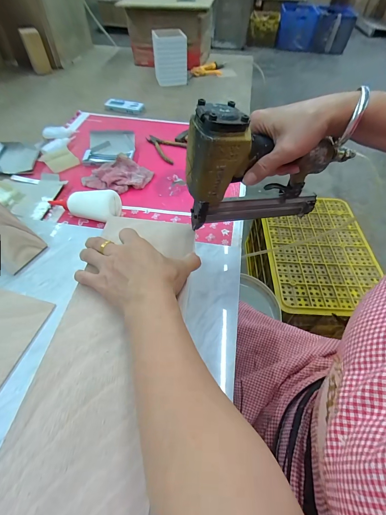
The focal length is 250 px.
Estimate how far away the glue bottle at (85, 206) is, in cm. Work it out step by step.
Edges: (48, 202), (121, 202)
Physical size ≈ 14.9 cm
Size in the image = 121 − 48 = 73 px
Distance from the camera = focal length × physical size ÷ size in the image = 250 × 14.9 ÷ 73 = 51.0 cm
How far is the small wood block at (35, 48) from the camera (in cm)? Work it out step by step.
Edges: (26, 27), (45, 74)
Physical size ≈ 19.8 cm
Size in the image = √((45 − 26)² + (74 − 27)²) = 51 px
Distance from the camera = focal length × physical size ÷ size in the image = 250 × 19.8 ÷ 51 = 97.1 cm
